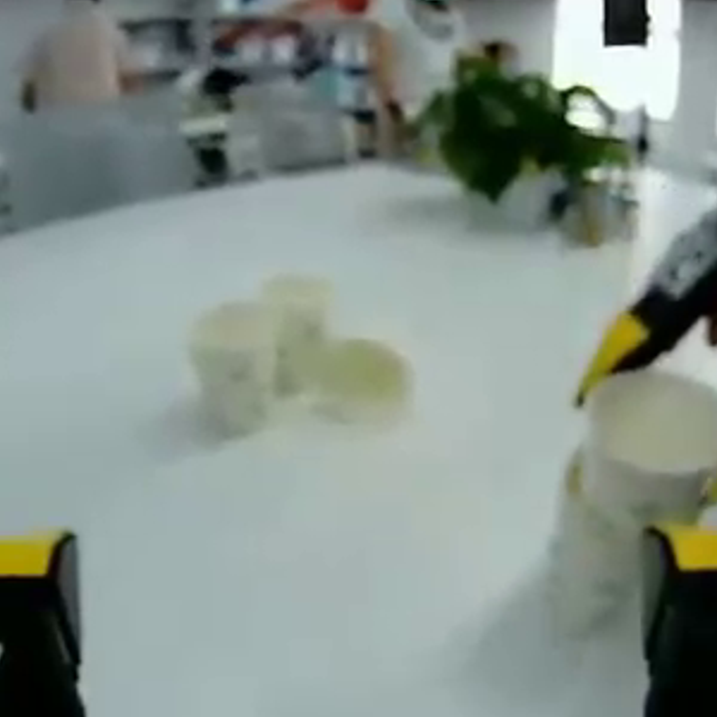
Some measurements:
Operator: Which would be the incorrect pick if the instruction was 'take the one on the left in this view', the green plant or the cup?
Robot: the green plant
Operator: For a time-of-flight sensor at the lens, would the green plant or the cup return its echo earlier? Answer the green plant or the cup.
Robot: the cup
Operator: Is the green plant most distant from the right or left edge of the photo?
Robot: left
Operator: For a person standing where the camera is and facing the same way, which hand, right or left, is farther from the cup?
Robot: right
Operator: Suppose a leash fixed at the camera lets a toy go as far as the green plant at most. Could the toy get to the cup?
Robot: yes
